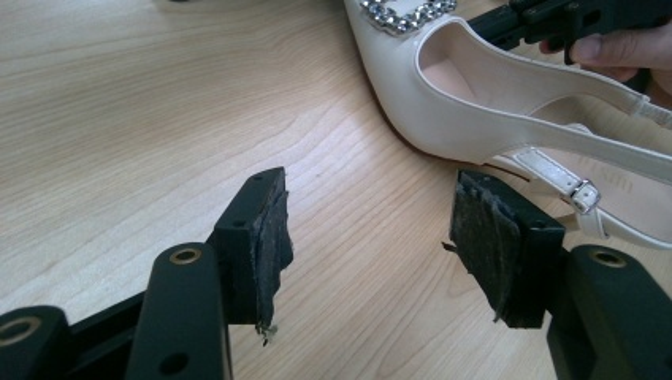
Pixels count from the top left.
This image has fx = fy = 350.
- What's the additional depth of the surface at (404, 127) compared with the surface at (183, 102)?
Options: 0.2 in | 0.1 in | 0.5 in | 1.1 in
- 1.1 in
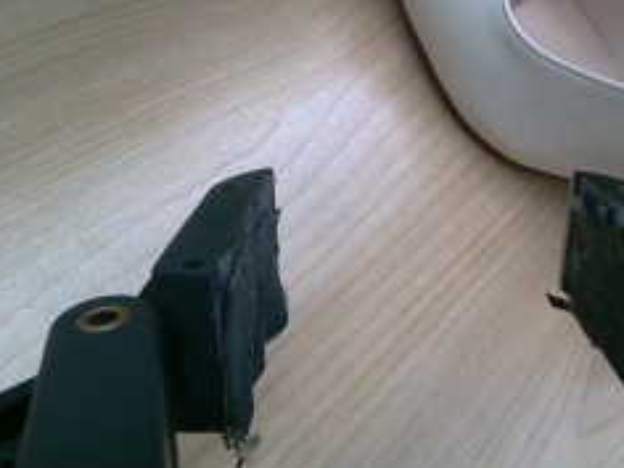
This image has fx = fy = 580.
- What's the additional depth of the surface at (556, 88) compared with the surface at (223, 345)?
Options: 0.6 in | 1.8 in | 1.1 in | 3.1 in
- 3.1 in
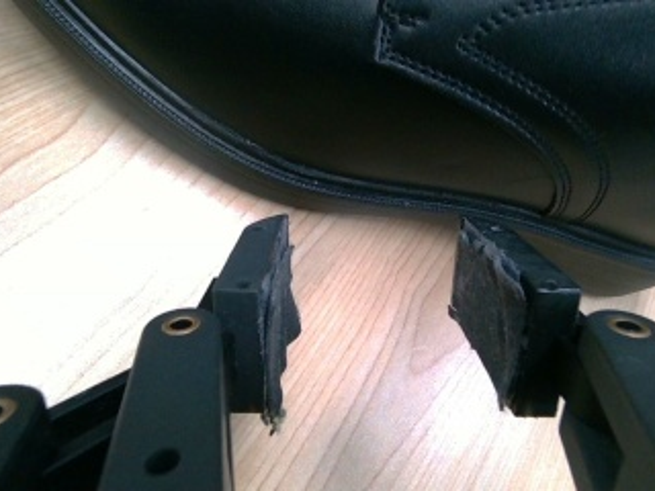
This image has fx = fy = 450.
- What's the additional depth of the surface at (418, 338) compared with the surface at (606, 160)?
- 1.3 in
